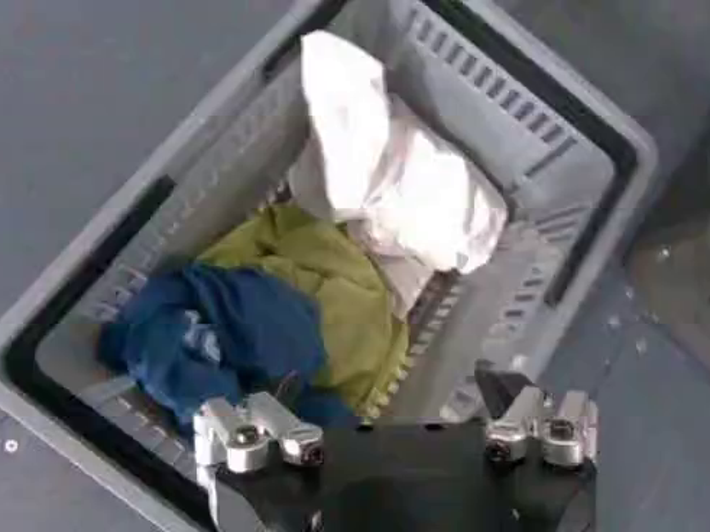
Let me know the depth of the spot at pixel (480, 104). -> Somewhere near 43.8 cm.
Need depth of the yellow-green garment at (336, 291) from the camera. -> I'd estimate 47.2 cm.
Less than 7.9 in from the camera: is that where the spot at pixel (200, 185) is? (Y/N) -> N
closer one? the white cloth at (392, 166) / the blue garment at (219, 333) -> The blue garment is closer to the camera.
